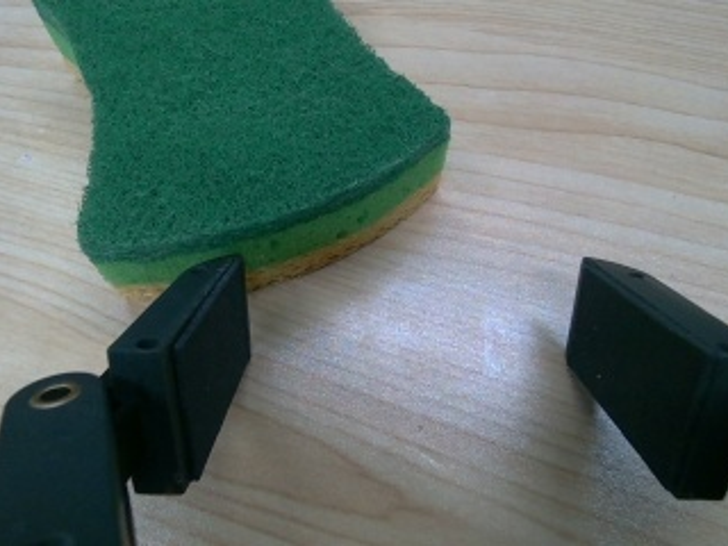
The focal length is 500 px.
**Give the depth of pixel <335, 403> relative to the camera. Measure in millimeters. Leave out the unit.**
102

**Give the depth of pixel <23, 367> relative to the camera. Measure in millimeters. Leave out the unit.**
105

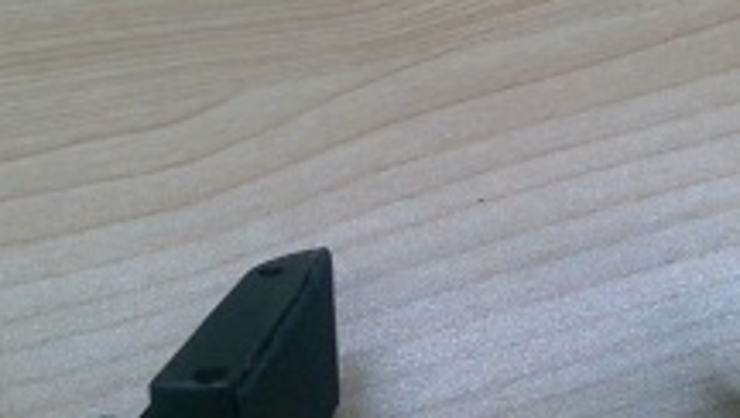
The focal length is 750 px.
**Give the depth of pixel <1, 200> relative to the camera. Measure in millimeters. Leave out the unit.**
136

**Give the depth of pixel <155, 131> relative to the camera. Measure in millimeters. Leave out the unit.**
141

